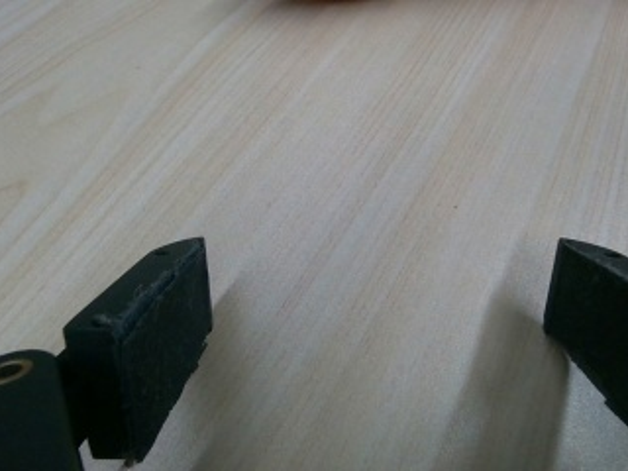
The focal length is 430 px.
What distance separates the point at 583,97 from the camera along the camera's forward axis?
0.438ft

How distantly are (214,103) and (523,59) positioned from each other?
4.17 inches

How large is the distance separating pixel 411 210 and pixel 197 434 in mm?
76

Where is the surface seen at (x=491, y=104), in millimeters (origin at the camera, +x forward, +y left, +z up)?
(134, -57, 42)

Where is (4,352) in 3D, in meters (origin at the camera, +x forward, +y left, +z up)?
(0.104, 0.072, -0.027)

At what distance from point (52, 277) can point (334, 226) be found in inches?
2.90

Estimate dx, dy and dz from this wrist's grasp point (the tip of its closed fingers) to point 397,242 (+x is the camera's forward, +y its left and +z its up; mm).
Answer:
(0, -5, 6)

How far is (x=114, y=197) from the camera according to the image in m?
0.124

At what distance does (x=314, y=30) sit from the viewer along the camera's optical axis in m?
0.154

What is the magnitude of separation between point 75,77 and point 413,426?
15.0cm

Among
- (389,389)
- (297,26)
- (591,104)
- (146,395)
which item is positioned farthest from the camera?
(297,26)

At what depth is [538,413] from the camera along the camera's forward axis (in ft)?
0.300

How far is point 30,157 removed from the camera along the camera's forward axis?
0.431 feet

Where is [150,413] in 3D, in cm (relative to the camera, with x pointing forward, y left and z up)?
(6.6, 2.5, -2.7)

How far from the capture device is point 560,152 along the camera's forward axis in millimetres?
124

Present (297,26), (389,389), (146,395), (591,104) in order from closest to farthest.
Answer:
(146,395)
(389,389)
(591,104)
(297,26)

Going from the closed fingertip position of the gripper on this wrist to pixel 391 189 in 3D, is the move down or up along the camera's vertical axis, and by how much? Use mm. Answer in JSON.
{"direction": "up", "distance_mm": 21}

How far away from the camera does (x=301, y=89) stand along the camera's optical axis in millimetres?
140

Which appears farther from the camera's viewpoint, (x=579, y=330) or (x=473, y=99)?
(x=473, y=99)

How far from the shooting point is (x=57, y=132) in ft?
0.445

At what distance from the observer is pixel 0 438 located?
4.8cm

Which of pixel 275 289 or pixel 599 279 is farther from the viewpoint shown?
pixel 275 289

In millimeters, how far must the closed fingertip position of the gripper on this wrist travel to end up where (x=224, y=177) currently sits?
51

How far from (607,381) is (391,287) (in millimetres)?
50

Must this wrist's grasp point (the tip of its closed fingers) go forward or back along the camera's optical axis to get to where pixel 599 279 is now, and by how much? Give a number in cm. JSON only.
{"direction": "back", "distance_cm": 4.1}

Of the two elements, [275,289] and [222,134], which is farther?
[222,134]
